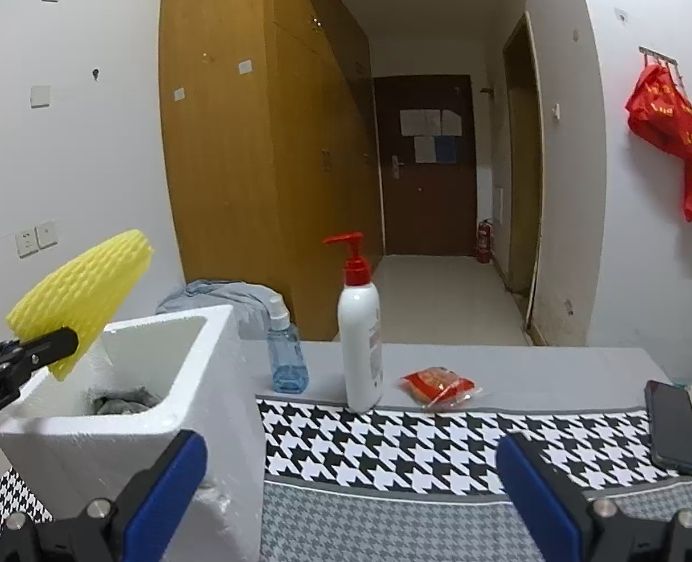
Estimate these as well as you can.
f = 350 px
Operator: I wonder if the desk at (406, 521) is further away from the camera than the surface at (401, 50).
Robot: no
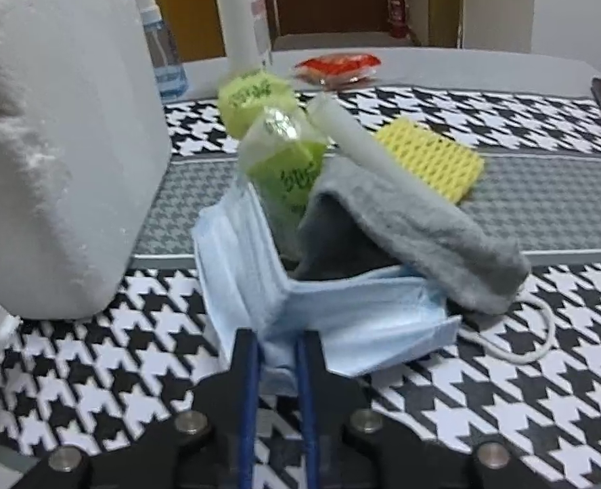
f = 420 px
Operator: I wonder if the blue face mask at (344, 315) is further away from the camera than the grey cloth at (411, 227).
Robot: no
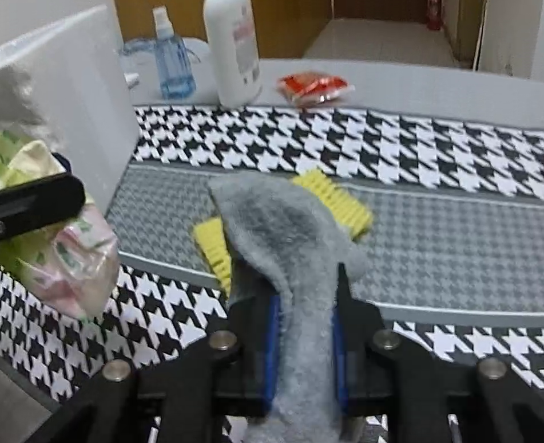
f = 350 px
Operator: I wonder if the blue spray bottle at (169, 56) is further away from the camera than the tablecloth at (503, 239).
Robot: yes
